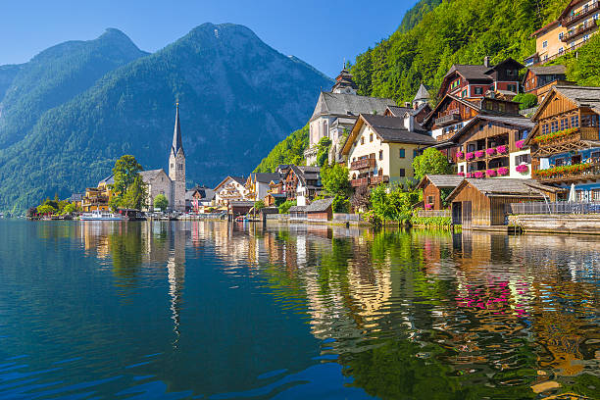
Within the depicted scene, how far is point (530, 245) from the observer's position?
98.3 feet

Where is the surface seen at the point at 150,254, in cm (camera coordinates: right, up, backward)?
(-1008, -367, -2798)

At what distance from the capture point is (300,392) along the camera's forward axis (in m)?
6.60

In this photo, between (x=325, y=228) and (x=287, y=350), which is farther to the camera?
(x=325, y=228)

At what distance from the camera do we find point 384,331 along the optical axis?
31.7 ft

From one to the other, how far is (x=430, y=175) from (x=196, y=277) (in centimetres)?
4911

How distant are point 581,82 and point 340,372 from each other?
73616 mm

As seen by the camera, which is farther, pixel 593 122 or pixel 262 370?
pixel 593 122

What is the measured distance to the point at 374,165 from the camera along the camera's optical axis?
76.0 m

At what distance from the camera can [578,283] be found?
1516cm

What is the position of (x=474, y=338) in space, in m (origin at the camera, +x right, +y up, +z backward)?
(3.78, -3.02, -9.02)

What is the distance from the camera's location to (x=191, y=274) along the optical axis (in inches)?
762

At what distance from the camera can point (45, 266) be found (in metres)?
22.4

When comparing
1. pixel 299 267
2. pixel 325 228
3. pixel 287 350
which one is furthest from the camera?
pixel 325 228

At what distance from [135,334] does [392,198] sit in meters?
58.5

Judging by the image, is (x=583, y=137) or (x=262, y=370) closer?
(x=262, y=370)

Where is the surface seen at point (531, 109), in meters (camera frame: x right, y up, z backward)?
(37.92, 14.83, -67.88)

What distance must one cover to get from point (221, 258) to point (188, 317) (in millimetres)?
14688

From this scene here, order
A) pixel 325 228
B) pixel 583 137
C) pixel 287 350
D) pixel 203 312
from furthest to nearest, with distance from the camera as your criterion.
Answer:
1. pixel 325 228
2. pixel 583 137
3. pixel 203 312
4. pixel 287 350

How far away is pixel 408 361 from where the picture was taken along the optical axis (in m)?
7.79

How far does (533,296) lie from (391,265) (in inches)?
328

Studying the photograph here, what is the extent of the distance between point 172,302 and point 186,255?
14.9 metres

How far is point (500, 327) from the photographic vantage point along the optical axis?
32.2ft
